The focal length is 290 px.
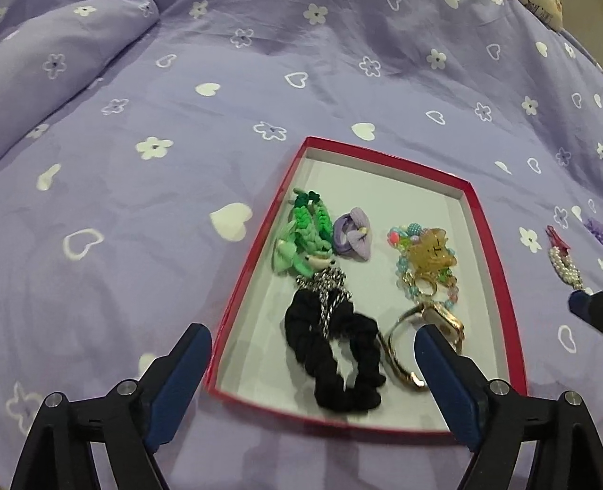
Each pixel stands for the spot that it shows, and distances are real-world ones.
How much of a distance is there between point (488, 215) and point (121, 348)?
0.412 m

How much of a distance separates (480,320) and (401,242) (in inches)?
4.04

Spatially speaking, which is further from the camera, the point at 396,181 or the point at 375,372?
the point at 396,181

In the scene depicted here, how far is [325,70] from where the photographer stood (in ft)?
1.381

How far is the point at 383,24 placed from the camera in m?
0.399

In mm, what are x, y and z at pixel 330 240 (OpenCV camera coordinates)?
(24, -4, 243)

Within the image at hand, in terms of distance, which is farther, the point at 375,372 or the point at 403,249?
the point at 403,249

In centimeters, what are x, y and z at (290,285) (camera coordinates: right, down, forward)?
(-0.8, 3.0, 21.7)

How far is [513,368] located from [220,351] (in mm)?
209

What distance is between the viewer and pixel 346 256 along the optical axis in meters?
0.245

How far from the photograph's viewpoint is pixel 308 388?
166 millimetres

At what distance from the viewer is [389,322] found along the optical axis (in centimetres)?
20.6

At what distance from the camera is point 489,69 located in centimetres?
42.6

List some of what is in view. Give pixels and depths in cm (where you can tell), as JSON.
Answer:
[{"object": "black scrunchie", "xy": [334, 355]}, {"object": "red tray", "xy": [491, 246], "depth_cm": 24.1}, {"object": "silver chain", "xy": [329, 291]}]

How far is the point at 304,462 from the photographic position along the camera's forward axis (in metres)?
0.128

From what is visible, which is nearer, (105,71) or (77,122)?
(77,122)

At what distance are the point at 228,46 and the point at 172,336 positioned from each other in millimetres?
494

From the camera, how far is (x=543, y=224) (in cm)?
32.9
